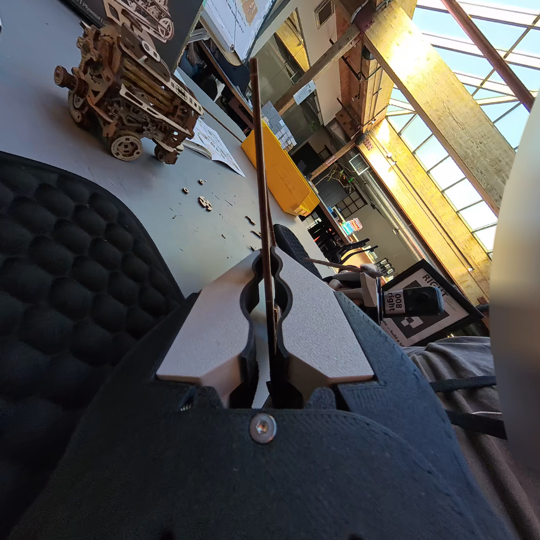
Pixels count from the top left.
Q: distance between the point at (92, 85) and the point at (166, 78) (mm)? -> roughly 54 mm
How far away from the viewer does the point at (166, 78) sit (mm)? -> roughly 184 mm
Guess how far the point at (150, 19) is from the lens. Measure in mm. -> roughly 341 mm
Order the point at (191, 149) and the point at (298, 188) by distance to the camera: which is closest? -> the point at (191, 149)
